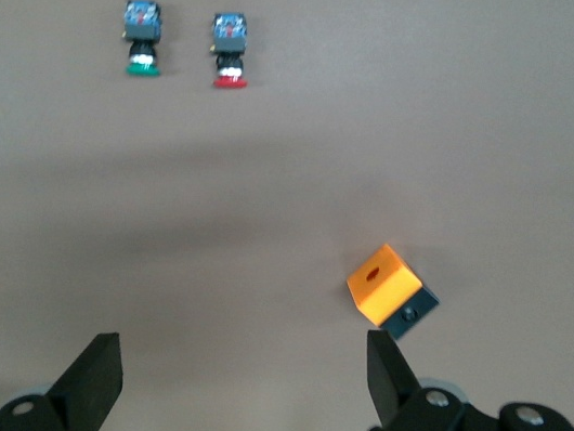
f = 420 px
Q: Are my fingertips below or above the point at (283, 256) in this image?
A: Below
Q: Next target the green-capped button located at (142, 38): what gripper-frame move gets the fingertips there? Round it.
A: 13 centimeters to the left, 19 centimeters up, 32 centimeters forward
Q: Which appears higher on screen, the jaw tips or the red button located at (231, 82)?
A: The red button located at (231, 82)
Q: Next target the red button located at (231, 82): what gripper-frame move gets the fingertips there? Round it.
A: 3 centimeters to the left, 14 centimeters up, 33 centimeters forward
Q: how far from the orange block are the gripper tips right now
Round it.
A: Roughly 35 centimeters
